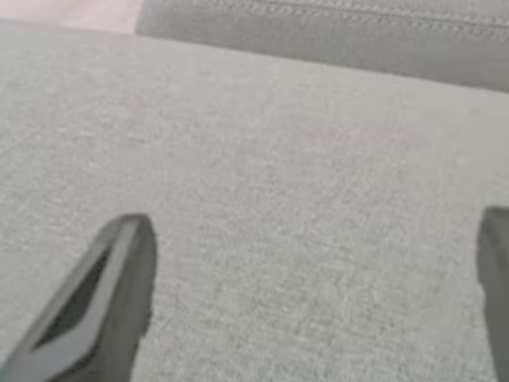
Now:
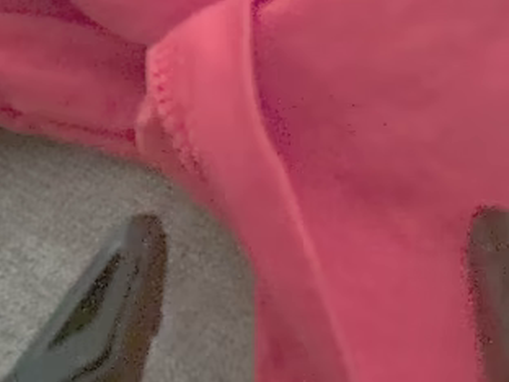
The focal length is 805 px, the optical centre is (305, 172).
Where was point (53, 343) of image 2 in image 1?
on the gripper
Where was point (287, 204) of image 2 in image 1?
out of view
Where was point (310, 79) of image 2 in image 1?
out of view
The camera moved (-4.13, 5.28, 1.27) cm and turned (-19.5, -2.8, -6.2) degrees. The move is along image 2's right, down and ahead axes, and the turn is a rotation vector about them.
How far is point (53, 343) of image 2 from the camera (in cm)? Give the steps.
Match in image 1: it moves with the camera, so can't triangulate
Depth: about 8.7 cm
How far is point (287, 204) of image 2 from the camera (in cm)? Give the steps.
Match in image 1: out of view, so can't triangulate
Depth: about 9.3 cm
